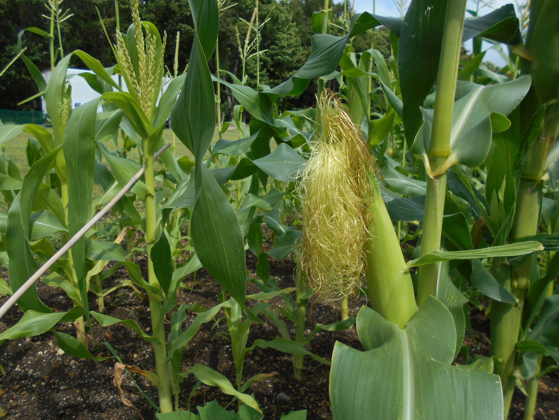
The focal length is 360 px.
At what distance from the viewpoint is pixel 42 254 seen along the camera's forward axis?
173cm

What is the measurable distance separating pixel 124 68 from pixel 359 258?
0.90 m

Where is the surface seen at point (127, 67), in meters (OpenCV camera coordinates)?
(-0.48, -0.44, 1.11)

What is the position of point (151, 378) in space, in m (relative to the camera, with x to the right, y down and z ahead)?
(-0.47, 0.62, 1.30)

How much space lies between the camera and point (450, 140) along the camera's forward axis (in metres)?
0.67

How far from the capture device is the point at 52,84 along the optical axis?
1459 mm

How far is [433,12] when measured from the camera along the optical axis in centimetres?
78

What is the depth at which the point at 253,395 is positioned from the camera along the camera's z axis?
118 cm

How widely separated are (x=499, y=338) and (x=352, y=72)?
37.0 inches

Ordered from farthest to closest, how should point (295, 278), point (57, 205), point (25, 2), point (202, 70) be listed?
1. point (25, 2)
2. point (295, 278)
3. point (57, 205)
4. point (202, 70)

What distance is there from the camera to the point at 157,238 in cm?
130

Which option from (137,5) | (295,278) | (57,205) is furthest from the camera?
(295,278)

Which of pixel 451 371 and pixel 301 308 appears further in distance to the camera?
pixel 301 308

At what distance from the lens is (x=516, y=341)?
1.04 meters

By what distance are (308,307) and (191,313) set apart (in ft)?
2.34

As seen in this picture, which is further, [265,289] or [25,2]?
[25,2]

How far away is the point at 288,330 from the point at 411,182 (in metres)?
1.18

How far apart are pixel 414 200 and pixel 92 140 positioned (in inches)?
37.8

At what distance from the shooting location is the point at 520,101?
84 centimetres

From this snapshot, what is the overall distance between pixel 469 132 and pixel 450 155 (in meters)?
0.07

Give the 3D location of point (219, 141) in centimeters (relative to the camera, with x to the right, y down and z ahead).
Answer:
(-25, -29, 149)

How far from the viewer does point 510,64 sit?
241 centimetres

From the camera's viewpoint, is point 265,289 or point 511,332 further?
point 265,289
